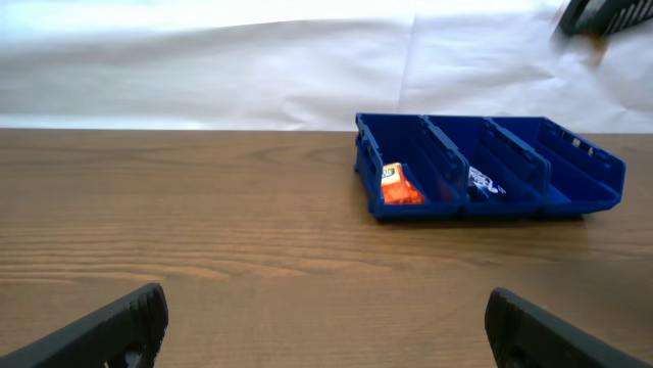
[request] Tell me how far into the scene the blue-wrapped candy at x=481, y=184 sits, measured from the camera.
Options: 41.5cm | 19.2cm
[reply] 41.5cm
[request] camera to the spot at pixel x=90, y=75 distance pls
Options: 28.7cm | 15.7cm | 52.2cm
[reply] 52.2cm
[request] Of the spot at pixel x=296, y=280 and the spot at pixel x=96, y=325, which one is farther from the camera?
Options: the spot at pixel x=96, y=325 | the spot at pixel x=296, y=280
[reply] the spot at pixel x=296, y=280
[request] Distance, the blue-wrapped candy at x=481, y=184 to the spot at pixel x=253, y=141?
Options: 35.2cm | 77.3cm
[reply] 35.2cm
[request] the depth at the spot at pixel x=253, y=141?
Options: 194.0cm | 29.7cm | 103.8cm | 55.6cm
[reply] 55.6cm
[request] How far into the scene is the spot at pixel x=231, y=153, counting from the camera?
Options: 82.5cm | 51.2cm | 132.9cm
[reply] 51.2cm
[request] Give the depth of the spot at pixel x=129, y=74 relative to the camera.
Options: 28.0cm | 52.5cm
[reply] 52.5cm
[request] Say how far the spot at pixel x=129, y=74 is from the spot at pixel x=90, y=75.
Options: 10.0cm | 6.0cm
[reply] 6.0cm
